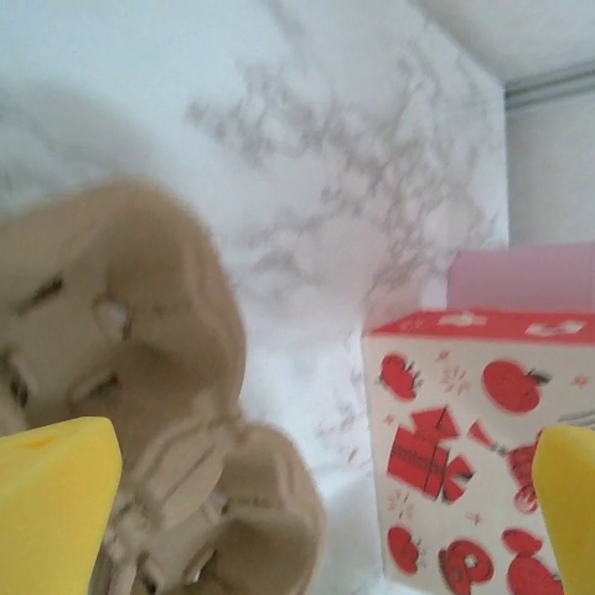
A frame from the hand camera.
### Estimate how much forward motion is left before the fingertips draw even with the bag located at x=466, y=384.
About 19.5 cm.

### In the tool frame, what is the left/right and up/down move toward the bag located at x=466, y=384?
9.5 cm right; 14.7 cm down.

